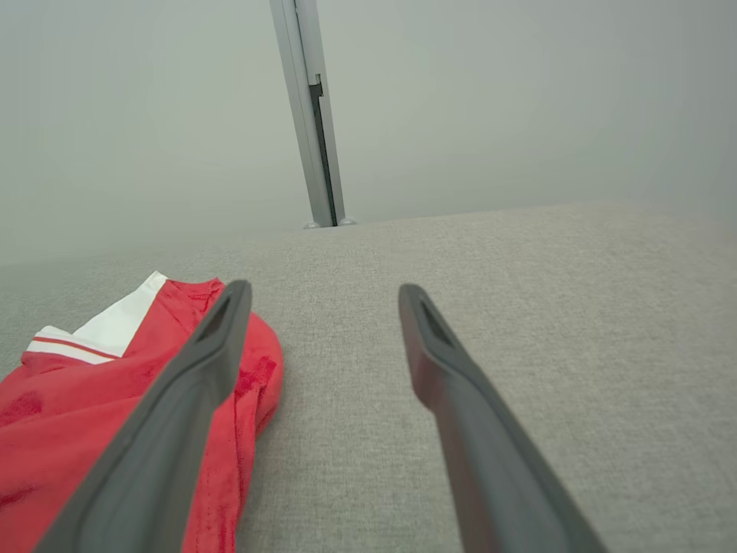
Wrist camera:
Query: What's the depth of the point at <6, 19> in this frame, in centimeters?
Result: 53
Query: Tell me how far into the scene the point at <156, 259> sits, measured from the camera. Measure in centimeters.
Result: 39
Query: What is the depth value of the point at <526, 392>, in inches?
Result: 8
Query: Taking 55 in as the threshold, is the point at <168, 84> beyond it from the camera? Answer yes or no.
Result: no
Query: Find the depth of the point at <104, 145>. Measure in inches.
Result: 25
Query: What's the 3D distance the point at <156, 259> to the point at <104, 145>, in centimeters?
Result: 42
